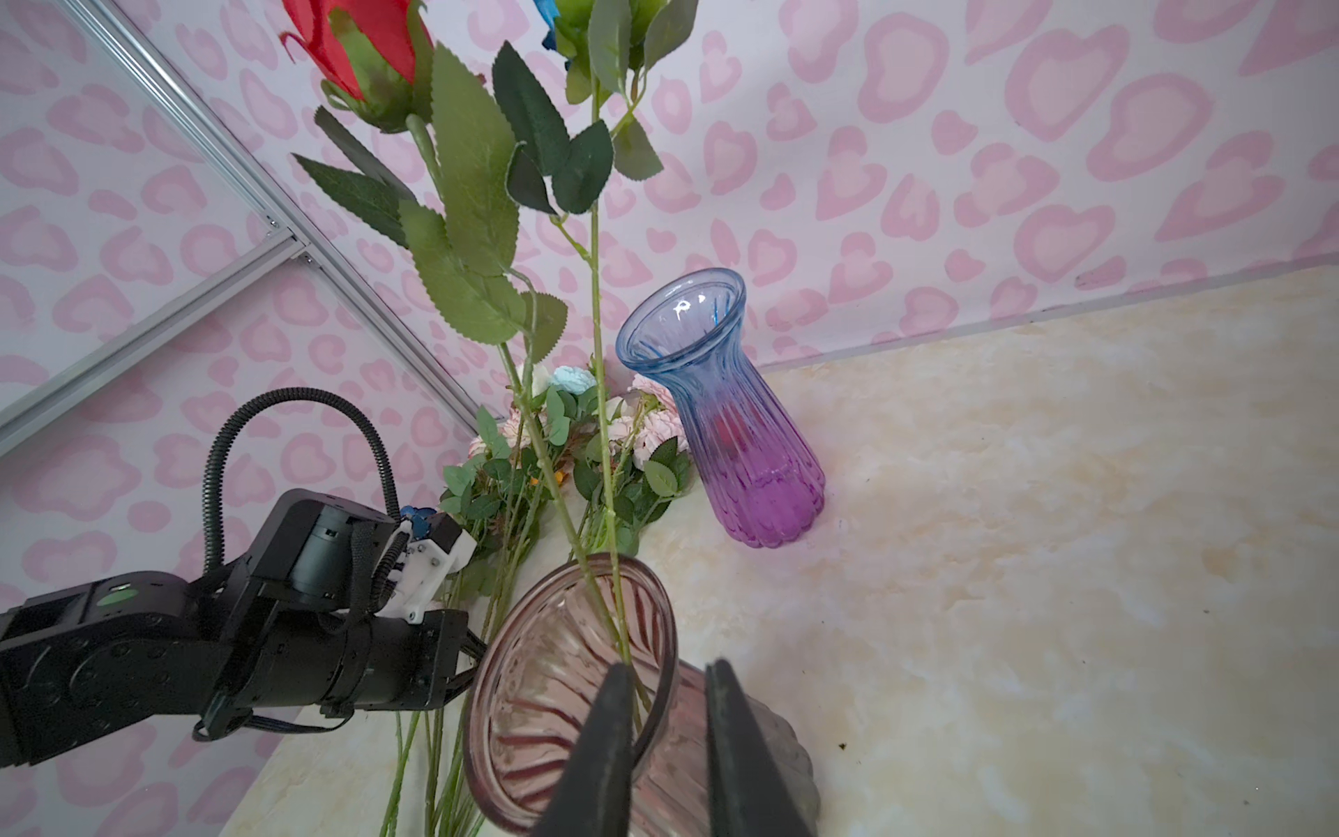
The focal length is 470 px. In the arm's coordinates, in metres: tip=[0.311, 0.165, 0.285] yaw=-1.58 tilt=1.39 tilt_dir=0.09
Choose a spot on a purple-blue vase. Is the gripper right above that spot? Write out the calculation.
Purple-blue vase: pixel (755, 460)
Spot straight below the gripper: below the image
Offset right in the image ≈ -0.004 m
Offset up in the image ≈ 0.221 m
Image right, in the arm's axes = (cos(yaw), sin(yaw)) = (cos(-1.58), sin(-1.58)) = (-0.009, -1.000)
Image up, in the arm's axes = (-sin(yaw), cos(yaw)) = (1.000, -0.009)
Move = offset right * image right + offset up * image up = -0.004 * (-0.009, -1.000) + 0.221 * (1.000, -0.009) = (0.221, 0.002) m
Target = tip + move = (0.311, 0.165) + (0.221, 0.002) = (0.532, 0.167) m
Distance to move = sqrt(0.221^2 + 0.002^2) = 0.221 m
Lined up (within 0.02 m)? 0.221 >= 0.02, so no
